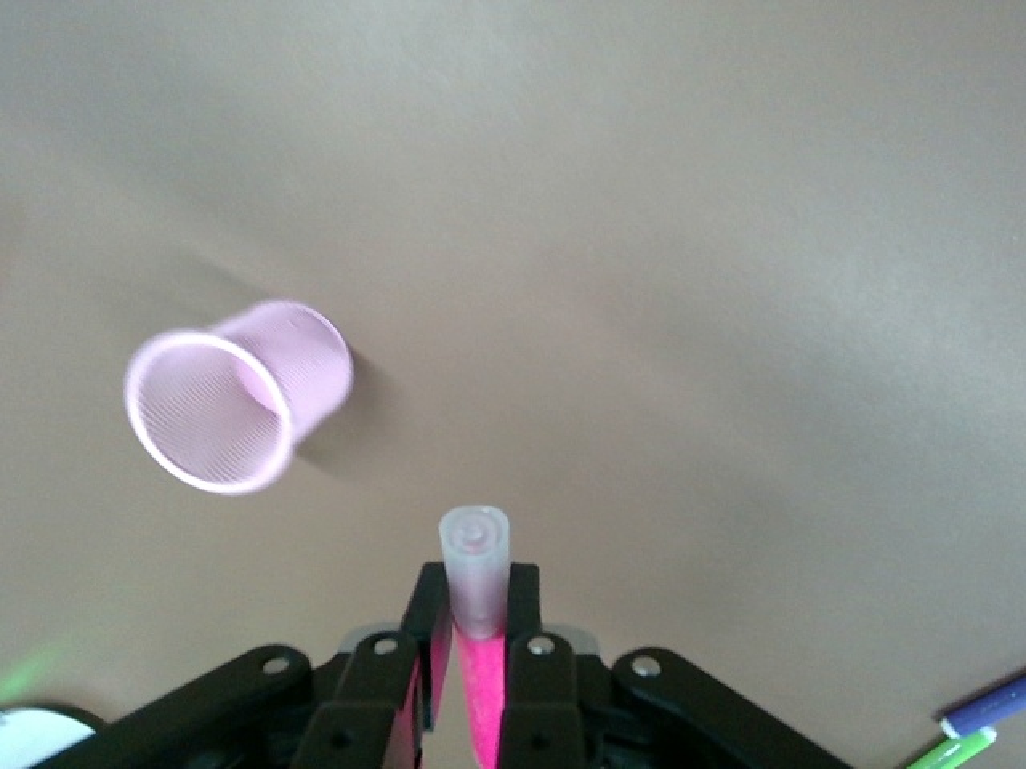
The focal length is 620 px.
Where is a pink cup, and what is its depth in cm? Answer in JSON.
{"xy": [222, 399], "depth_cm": 39.3}
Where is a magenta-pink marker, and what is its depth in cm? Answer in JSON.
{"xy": [475, 532], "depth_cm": 13.5}
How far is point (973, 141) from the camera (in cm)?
32.3
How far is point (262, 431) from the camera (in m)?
0.395
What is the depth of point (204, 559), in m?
0.476
